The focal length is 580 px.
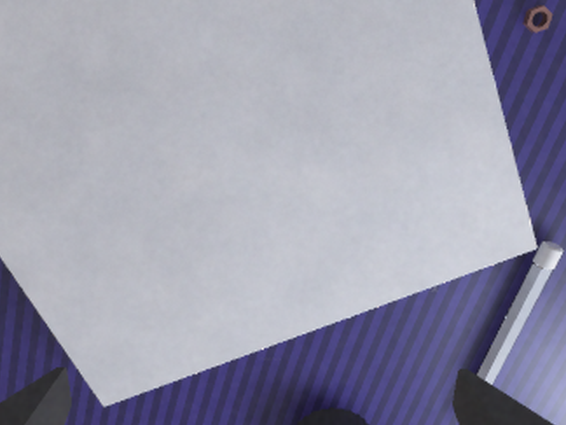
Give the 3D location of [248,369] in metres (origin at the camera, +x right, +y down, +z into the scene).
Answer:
(-0.020, 0.090, 0.331)

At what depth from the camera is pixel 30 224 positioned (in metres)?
0.269

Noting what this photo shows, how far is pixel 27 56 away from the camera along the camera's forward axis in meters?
0.242

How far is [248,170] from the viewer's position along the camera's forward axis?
26.4cm

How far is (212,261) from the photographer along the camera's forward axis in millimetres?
279

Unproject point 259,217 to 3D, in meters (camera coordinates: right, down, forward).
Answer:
(-0.011, 0.003, 0.272)

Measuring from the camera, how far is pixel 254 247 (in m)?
0.278

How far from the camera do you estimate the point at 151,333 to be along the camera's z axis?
0.960ft

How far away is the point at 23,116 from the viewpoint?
25.1 centimetres

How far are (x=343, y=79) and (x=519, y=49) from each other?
8.6 cm

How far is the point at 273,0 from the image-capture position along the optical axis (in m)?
0.238

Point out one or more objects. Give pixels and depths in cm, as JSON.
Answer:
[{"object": "box", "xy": [207, 121], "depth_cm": 25.5}, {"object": "pencil", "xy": [519, 310], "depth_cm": 31.1}, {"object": "nut", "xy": [544, 20], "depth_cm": 26.6}]
